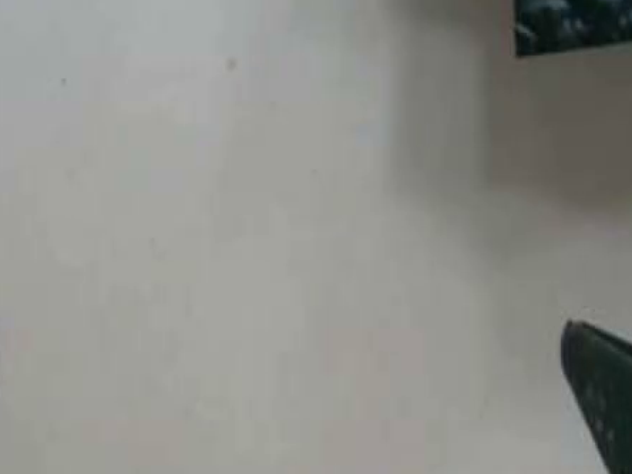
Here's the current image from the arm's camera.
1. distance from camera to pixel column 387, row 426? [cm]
I'd say 53.4cm.
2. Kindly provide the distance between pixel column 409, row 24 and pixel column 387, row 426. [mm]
roughly 220mm
